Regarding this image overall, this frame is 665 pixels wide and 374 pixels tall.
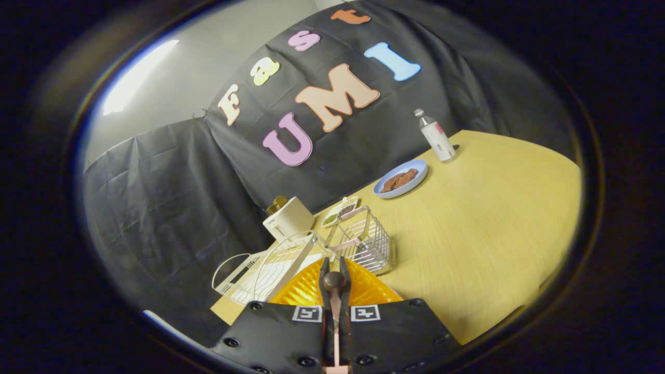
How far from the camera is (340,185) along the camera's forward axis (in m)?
0.94

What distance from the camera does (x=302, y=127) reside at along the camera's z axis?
0.86 meters

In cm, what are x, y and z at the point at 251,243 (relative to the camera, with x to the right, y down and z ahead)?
(-53.1, 35.2, 91.6)

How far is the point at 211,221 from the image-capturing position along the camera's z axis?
821 mm

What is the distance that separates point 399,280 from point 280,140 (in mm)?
989

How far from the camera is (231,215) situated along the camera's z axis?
3.011ft

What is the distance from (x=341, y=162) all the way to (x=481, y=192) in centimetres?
72.7

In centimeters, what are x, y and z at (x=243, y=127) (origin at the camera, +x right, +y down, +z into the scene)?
(-64.7, -52.8, 96.1)

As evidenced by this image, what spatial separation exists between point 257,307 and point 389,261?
20.9 cm

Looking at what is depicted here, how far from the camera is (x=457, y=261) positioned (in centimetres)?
15.3

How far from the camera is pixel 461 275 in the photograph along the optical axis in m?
0.13

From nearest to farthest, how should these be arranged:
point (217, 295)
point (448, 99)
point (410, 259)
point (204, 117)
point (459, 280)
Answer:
point (459, 280)
point (410, 259)
point (448, 99)
point (217, 295)
point (204, 117)

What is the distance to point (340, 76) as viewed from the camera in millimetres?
663

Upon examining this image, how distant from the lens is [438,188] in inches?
13.45

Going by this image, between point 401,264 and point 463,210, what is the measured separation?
0.15 metres

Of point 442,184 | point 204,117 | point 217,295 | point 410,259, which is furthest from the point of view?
point 204,117

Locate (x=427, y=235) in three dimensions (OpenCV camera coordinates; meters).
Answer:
(0.145, 0.077, 0.238)

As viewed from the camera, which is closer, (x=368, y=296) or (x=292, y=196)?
(x=368, y=296)

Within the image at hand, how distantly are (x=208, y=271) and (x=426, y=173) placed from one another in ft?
3.89

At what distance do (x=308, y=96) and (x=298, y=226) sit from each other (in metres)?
0.76

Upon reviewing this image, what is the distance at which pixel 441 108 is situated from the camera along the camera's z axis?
0.54 meters

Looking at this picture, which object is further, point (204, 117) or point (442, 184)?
point (204, 117)

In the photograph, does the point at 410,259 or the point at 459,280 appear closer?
the point at 459,280
